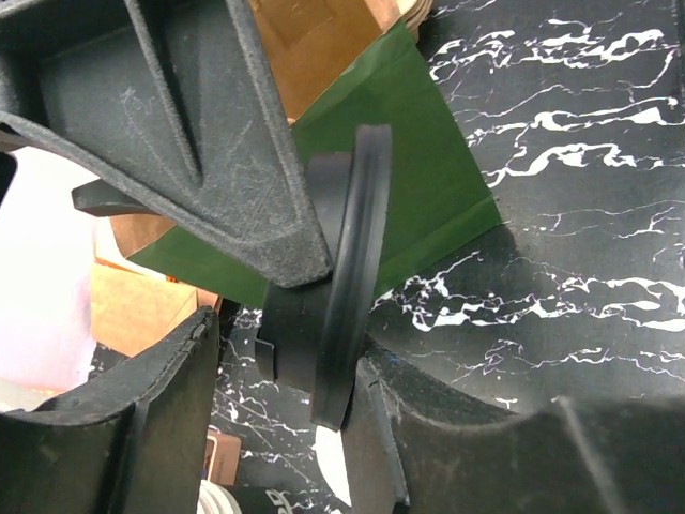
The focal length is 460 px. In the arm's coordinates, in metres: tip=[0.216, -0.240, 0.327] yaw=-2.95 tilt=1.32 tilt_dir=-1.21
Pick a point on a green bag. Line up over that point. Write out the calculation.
Green bag: pixel (383, 91)
Going straight down, the gripper lands at: (471, 400)
Gap right in the picture: about 0.023 m (measured parallel to the ground, though from here the point appears left of the landing spot)
Gap up in the picture: about 0.138 m
Picture right, in the arm's axes = (cos(yaw), sin(yaw)) = (cos(-2.95), sin(-2.95)) = (-0.982, -0.190)
Picture up, in the arm's axes = (-sin(yaw), cos(yaw)) = (0.190, -0.982)
Move = gap right * picture right + gap up * picture up = 0.023 * (-0.982, -0.190) + 0.138 * (0.190, -0.982) = (0.004, -0.140) m
Goal = tip + move = (0.216, -0.240) + (0.004, -0.140) = (0.220, -0.380) m
Length of the move = sqrt(0.004^2 + (-0.140)^2) = 0.140 m
Lined up before the move (within 0.02 m)? 0.140 >= 0.02, so no
